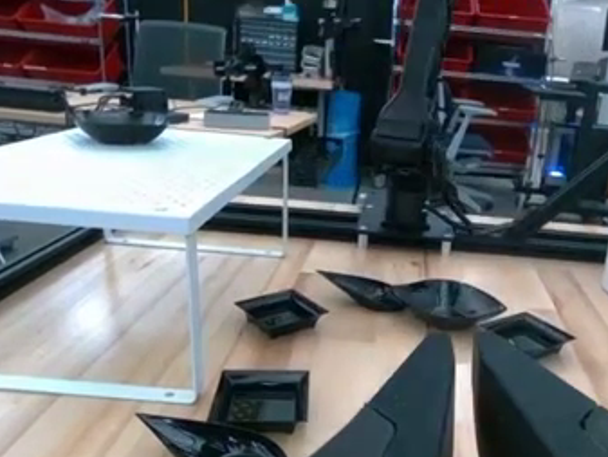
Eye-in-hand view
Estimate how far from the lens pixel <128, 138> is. Approximately 22.8 inches
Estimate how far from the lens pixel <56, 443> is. Approximately 15.1 inches
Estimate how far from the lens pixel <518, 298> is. Approximately 23.5 inches
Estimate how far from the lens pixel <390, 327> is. Approximately 21.1 inches
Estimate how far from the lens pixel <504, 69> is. Approximately 130.4 inches
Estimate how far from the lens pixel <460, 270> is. Approximately 26.6 inches
